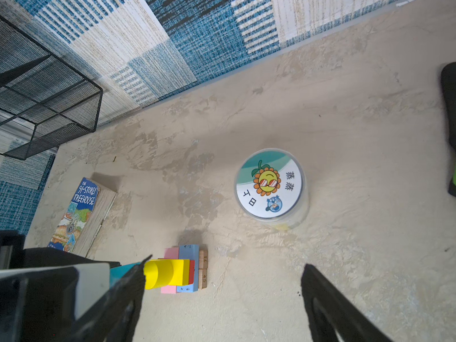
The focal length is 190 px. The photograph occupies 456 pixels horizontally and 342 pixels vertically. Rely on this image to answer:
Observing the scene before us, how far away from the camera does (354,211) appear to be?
25.5cm

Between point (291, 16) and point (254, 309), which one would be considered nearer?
point (254, 309)

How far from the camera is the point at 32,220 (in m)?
0.641

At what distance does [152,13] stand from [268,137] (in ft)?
1.039

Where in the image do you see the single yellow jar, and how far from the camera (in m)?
[270,186], 0.220 m

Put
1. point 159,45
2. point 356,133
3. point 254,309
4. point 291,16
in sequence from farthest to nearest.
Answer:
point 159,45 → point 291,16 → point 356,133 → point 254,309

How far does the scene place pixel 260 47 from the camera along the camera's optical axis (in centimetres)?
42.9

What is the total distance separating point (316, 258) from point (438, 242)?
124mm

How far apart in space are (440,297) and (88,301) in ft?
1.017

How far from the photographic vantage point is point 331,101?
31.8cm

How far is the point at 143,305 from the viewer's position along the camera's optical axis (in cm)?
33.0

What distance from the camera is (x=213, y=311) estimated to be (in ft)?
0.926

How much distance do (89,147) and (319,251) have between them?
66.3 cm

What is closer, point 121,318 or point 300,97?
point 121,318

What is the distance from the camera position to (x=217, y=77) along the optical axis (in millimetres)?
480

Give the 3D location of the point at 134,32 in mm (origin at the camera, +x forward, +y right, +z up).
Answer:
(394, -196, 271)

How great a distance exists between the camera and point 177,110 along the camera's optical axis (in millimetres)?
473

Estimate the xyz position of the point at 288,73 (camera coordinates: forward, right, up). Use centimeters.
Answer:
(37.1, 11.7, 17.6)
